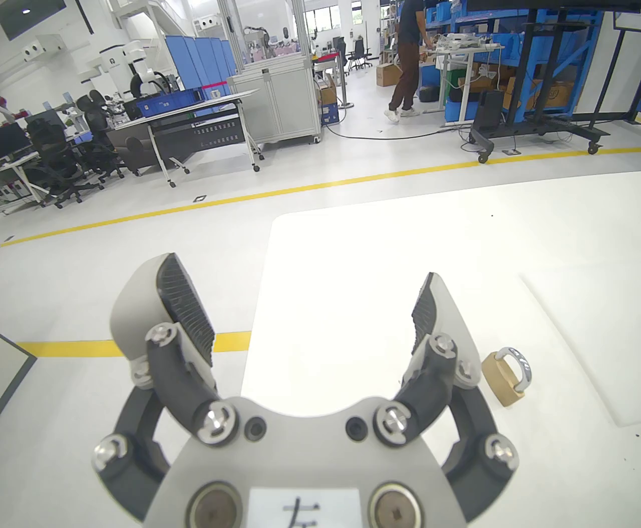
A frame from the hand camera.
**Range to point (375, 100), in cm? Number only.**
403.1

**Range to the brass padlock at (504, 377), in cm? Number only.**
21.7

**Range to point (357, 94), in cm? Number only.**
451.8

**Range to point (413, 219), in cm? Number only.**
44.6

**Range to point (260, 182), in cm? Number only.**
237.5

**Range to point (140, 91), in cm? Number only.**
287.3

